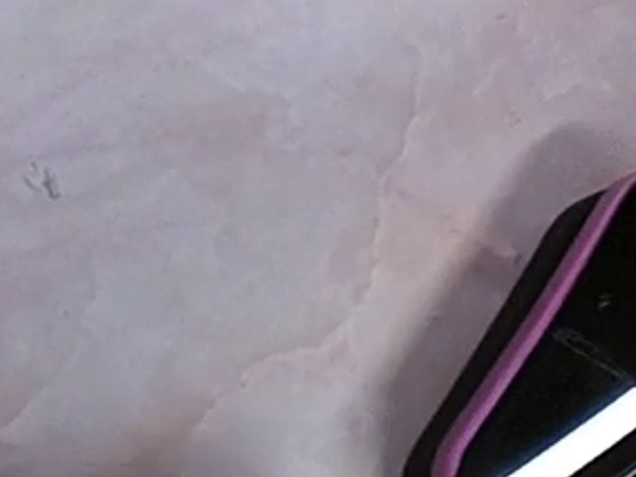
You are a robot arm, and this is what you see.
Point x=79, y=229 vs point x=462, y=70: is the first one farther from the camera? (yes/no)
no

How far is point x=619, y=298 from where the picture was taken? Use cm.
12.3cm

Which is closer: point x=301, y=379, point x=583, y=27?
point x=301, y=379

Is point x=272, y=404 more than 9.2cm from where the picture was taken? (yes/no)
yes

Would point x=552, y=312 be more than 6cm from the camera in this shot? (yes/no)
yes

Based on this photo, what's the distance between point x=301, y=379 and point x=583, y=27? Use cm.
9.6cm

what is distance between point x=552, y=312 and point x=462, y=70
Use cm.
5.3cm

